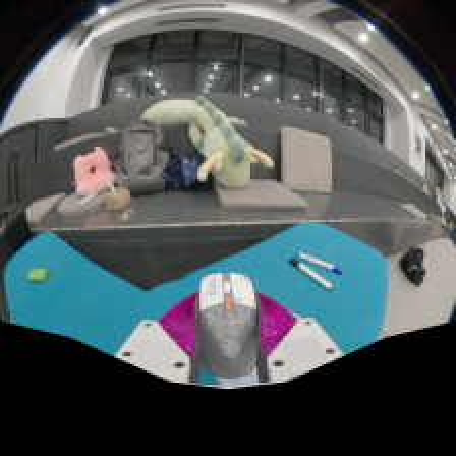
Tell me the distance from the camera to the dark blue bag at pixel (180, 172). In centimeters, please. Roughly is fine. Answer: 95
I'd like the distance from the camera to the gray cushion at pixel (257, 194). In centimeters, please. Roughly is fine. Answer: 91
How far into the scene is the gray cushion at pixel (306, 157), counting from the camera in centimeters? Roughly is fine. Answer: 112
